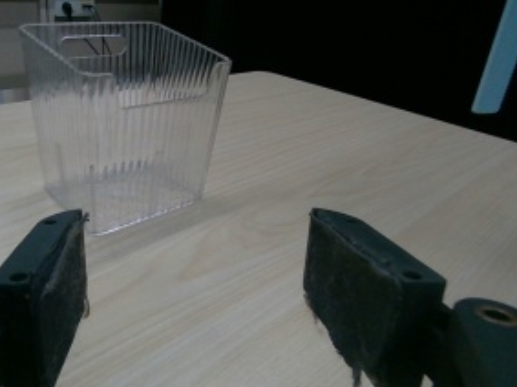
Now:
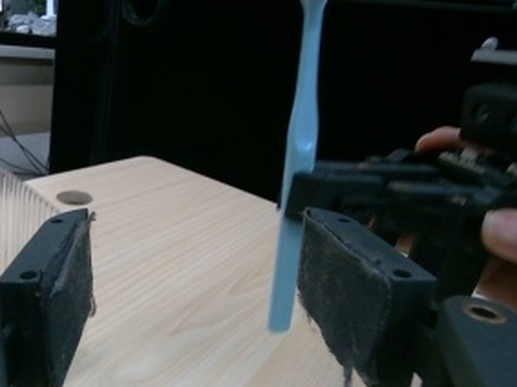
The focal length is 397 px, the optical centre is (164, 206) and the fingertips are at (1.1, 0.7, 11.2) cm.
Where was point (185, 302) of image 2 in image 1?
[318, 176]
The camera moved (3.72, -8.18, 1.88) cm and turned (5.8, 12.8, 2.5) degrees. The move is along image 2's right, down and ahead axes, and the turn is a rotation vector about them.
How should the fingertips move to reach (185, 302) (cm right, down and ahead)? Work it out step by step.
In image 1: (318, 176)
Lens distortion: small
With the camera's turn undone = (318, 176) rotated by (-5.8, -12.8, -2.5) degrees = (222, 213)
Shift in y = 213 - 302 = -89 px
Pixels from centre = 213 - 206 = 7 px
Depth = (focal length × move down - pixels from centre × move ahead) / shift = (397 × (-8.18) - 7 × 1.88) / (-89) = (-3247.46 - 13.16) / (-89) = -3260.62 / (-89) = 36.6 cm
Right of the camera = (x - centre x) × depth / focal length = (185 - 164) × 36.6 / 397 = 1.9 cm
Down from the camera = (y - centre y) × depth / focal length = (302 - 206) × 36.6 / 397 = 8.9 cm
From the fingertips = (right, down, depth) - fingertips = (1.9, 8.9, 36.6) - (1.1, 0.7, 11.2) = (0.8, 8.2, 25.4) cm
Between the fingers? no
